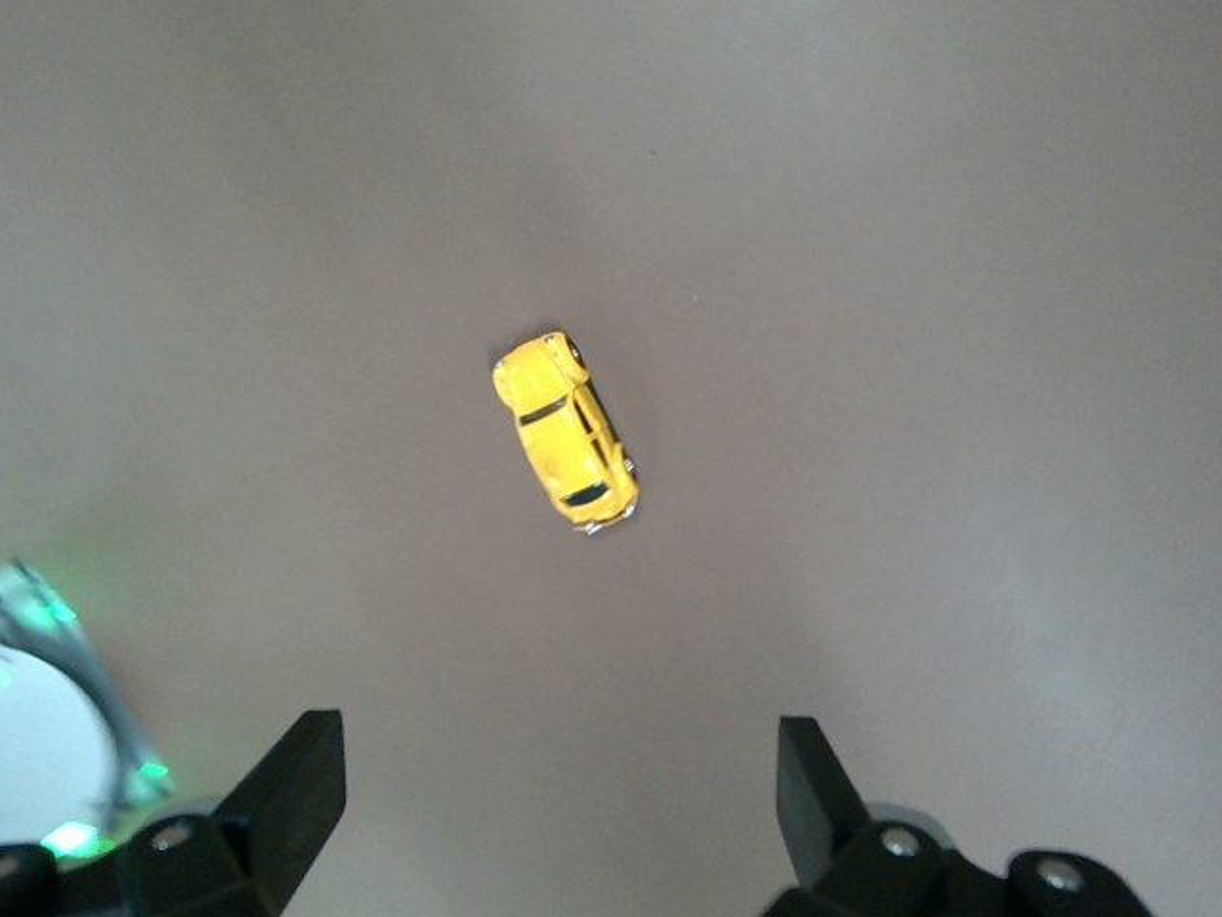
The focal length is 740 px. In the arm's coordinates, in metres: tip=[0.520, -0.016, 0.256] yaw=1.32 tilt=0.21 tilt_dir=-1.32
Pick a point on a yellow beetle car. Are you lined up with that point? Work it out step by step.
Yellow beetle car: at (583, 467)
Going straight down, the gripper lands at: (678, 468)
Offset right in the picture ≈ -0.046 m
Offset up in the picture ≈ 0.008 m
Picture right, in the arm's axes = (cos(yaw), sin(yaw)) = (cos(1.32), sin(1.32)) = (0.248, 0.969)
Picture up, in the arm's axes = (-sin(yaw), cos(yaw)) = (-0.969, 0.248)
Move = offset right × picture right + offset up × picture up = -0.046 × (0.248, 0.969) + 0.008 × (-0.969, 0.248) = (-0.019, -0.043) m
Goal = tip + move = (0.520, -0.016) + (-0.019, -0.043) = (0.501, -0.059) m
Distance to move = √((-0.019)² + (-0.043)²) = 0.047 m
Lined up (within 0.02 m)? 0.047 ≥ 0.02, so no
